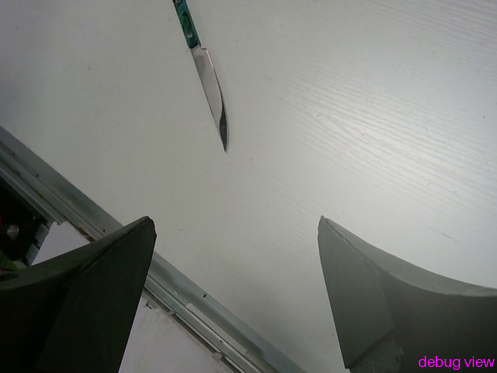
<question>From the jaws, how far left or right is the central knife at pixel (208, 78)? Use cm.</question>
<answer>3.6 left</answer>
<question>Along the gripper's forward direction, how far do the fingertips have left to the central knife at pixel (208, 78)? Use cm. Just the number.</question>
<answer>20.5</answer>
